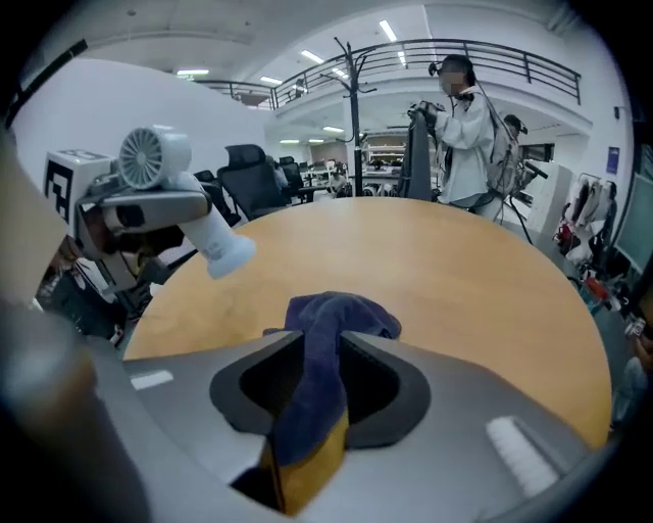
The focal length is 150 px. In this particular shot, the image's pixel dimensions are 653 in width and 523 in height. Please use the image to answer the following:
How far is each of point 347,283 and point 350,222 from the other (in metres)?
0.248

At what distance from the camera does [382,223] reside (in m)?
0.399

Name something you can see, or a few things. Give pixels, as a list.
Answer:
- railed gallery (480, 57)
- coat stand (351, 103)
- person (464, 134)

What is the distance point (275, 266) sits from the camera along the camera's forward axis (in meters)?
0.281

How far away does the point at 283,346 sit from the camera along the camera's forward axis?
0.081m

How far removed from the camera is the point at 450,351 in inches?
4.57

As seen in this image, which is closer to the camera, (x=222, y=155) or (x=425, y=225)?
(x=425, y=225)

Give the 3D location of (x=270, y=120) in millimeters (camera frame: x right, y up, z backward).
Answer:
(-1565, 3993, -3430)

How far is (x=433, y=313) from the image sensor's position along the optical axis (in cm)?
15.9

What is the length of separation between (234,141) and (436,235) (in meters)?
2.930

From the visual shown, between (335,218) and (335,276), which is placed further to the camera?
(335,218)

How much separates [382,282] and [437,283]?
0.084 m

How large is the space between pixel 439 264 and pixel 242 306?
1.062 ft

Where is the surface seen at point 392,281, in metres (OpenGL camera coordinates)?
(0.098, -0.034, -0.214)

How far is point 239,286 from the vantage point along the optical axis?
24.1 centimetres

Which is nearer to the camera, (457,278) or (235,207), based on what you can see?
(457,278)

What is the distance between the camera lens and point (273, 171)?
1.116 meters

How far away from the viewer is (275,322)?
178 millimetres
